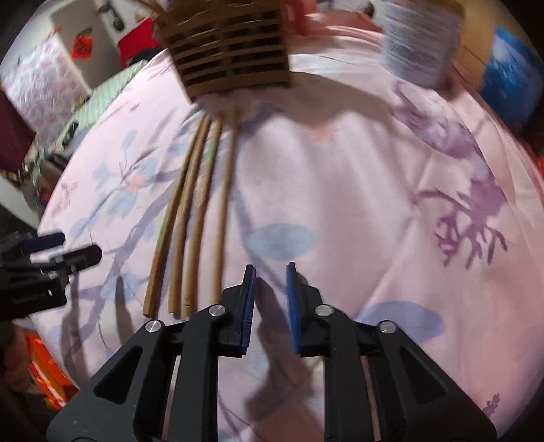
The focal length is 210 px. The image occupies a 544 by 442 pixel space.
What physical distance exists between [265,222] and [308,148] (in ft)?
0.25

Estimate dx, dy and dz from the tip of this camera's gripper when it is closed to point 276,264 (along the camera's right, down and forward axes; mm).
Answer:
(2, -7, 2)

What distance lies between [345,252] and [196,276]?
101 mm

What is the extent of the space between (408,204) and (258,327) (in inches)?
5.34

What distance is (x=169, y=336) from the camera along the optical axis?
6.3cm

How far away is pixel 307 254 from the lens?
0.13 m

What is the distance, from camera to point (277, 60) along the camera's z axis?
0.19m

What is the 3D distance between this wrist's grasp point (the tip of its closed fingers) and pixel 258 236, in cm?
2.9

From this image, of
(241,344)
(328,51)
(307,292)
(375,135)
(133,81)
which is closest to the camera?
(241,344)

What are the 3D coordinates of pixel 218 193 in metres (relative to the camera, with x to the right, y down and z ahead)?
(-0.043, -0.019, 0.162)

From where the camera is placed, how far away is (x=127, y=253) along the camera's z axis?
0.15 meters

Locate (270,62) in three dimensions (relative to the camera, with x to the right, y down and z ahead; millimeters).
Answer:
(-2, -175, 189)

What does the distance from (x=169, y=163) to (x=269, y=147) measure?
103mm

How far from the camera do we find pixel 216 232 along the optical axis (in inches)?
5.79

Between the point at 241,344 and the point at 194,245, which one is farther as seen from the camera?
the point at 194,245

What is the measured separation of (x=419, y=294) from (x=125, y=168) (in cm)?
30.7

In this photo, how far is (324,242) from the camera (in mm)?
132

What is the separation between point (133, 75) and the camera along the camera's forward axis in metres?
1.14

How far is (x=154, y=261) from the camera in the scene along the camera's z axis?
0.459 ft

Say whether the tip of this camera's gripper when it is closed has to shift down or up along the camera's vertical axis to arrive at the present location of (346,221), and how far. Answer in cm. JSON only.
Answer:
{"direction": "up", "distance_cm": 3.4}

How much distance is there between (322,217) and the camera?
140 millimetres

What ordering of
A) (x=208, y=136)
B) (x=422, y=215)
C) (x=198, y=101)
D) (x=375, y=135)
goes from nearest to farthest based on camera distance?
(x=422, y=215) < (x=375, y=135) < (x=208, y=136) < (x=198, y=101)

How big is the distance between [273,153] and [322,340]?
0.15 m

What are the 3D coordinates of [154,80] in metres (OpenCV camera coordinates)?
(-0.260, -0.301, 0.331)

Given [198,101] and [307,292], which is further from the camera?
[198,101]

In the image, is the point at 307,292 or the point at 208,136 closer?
the point at 307,292

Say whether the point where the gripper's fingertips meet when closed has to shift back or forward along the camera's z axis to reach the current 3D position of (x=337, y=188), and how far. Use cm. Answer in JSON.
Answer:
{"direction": "forward", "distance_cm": 1.9}
